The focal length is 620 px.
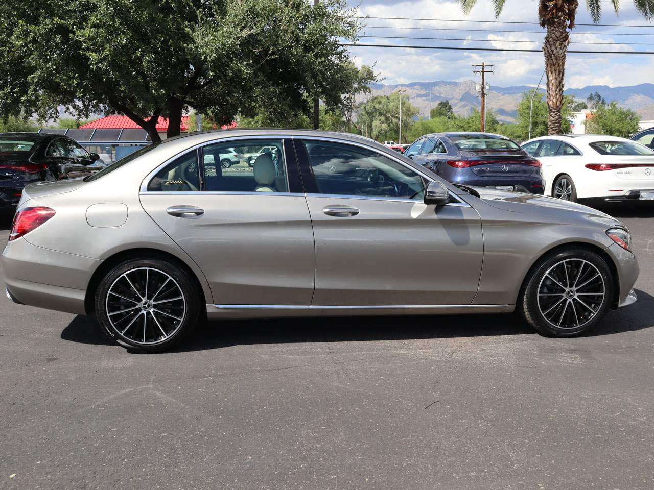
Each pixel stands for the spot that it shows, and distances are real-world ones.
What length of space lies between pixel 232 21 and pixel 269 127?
10.8m

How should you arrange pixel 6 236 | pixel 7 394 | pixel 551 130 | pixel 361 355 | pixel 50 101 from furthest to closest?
pixel 551 130
pixel 50 101
pixel 6 236
pixel 361 355
pixel 7 394

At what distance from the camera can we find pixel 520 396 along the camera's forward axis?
370cm

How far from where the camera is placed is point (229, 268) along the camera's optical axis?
14.3 ft

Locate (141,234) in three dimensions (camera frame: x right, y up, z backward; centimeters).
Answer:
(-127, 7, -425)

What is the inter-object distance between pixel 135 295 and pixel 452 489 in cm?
259

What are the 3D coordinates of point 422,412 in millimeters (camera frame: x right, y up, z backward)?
(541, -946, -3498)

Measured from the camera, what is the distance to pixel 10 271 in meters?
4.43

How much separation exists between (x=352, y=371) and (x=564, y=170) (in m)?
8.81

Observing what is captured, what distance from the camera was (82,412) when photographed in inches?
137

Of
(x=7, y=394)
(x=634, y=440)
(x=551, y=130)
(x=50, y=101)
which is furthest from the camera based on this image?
(x=551, y=130)

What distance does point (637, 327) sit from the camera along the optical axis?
509 cm

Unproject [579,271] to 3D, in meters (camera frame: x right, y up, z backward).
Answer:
(1.92, -0.20, -4.71)

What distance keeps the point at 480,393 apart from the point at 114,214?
2708 millimetres

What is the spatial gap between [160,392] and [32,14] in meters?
13.5

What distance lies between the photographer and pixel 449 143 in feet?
36.8

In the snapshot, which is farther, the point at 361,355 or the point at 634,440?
the point at 361,355

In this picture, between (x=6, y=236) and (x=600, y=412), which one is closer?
(x=600, y=412)

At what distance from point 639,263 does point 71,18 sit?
12.7m

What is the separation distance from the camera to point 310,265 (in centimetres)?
441

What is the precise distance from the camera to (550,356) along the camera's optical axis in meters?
4.42

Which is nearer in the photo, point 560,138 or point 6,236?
point 6,236

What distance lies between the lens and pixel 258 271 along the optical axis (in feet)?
14.4
